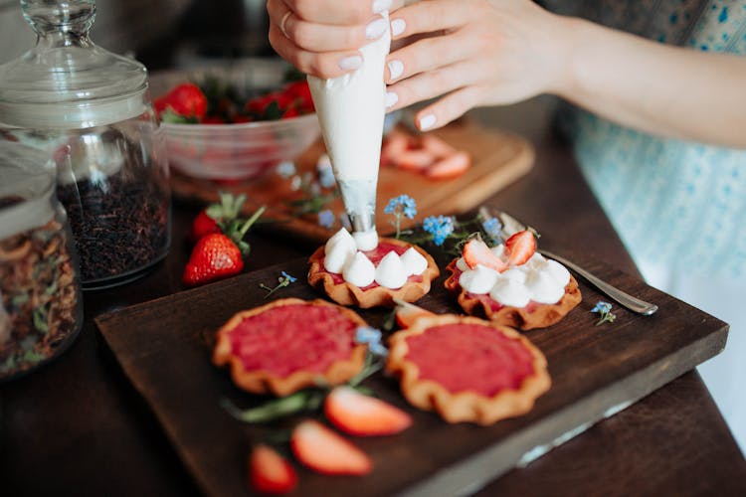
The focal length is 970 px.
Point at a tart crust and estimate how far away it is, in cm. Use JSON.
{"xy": [466, 398], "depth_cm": 53.6}
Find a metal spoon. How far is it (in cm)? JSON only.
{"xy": [583, 272], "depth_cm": 68.0}
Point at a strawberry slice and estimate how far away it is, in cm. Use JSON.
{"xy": [363, 414], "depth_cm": 52.6}
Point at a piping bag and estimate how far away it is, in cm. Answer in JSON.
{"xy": [356, 132], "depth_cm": 63.4}
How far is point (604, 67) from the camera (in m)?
0.809
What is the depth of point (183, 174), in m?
0.895
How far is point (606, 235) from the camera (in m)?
0.831
